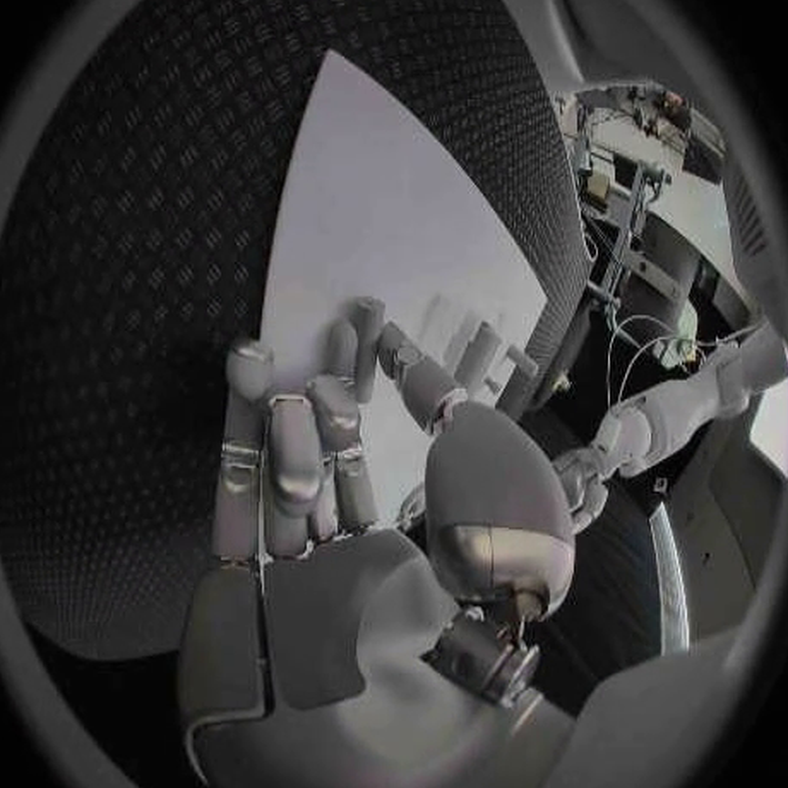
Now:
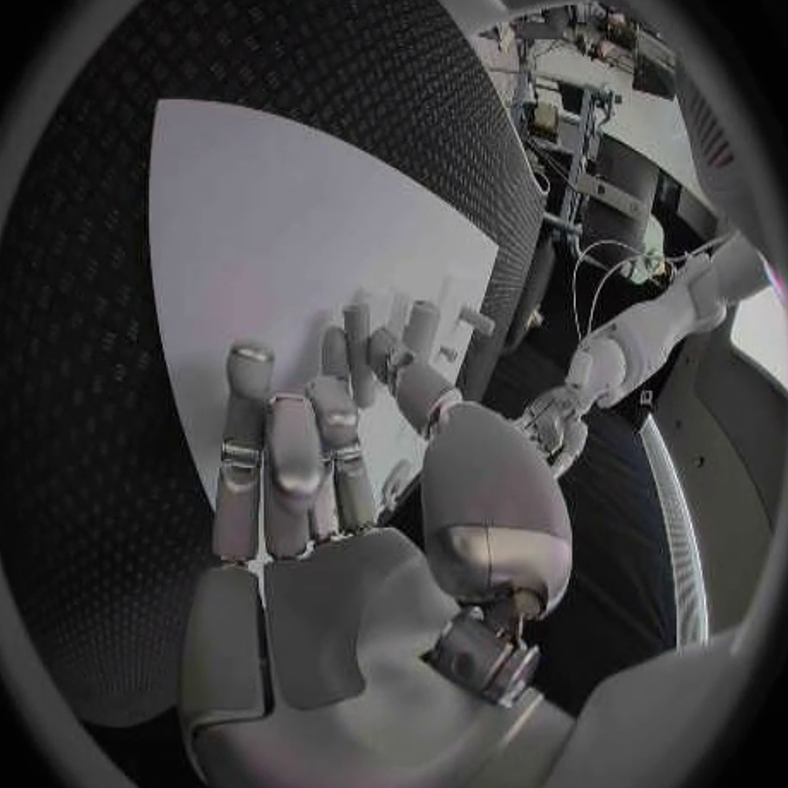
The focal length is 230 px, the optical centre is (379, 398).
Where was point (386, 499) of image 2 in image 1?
[402, 517]
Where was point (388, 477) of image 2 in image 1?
[406, 498]
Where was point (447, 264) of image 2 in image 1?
[504, 295]
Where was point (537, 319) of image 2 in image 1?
[564, 384]
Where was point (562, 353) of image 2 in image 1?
[586, 425]
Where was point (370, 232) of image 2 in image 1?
[453, 238]
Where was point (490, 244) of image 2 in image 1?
[540, 289]
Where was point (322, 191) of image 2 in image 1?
[424, 184]
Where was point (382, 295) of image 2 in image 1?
[450, 301]
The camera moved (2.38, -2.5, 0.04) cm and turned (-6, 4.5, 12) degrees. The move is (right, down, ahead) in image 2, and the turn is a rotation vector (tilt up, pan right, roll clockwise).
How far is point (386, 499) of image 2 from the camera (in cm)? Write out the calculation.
Match in image 1: (402, 517)
Lens distortion: too large to triangulate
Depth by eye ~ 35.1 cm
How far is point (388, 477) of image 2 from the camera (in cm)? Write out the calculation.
Match in image 1: (406, 498)
Lens distortion: too large to triangulate
Depth by eye ~ 33.8 cm
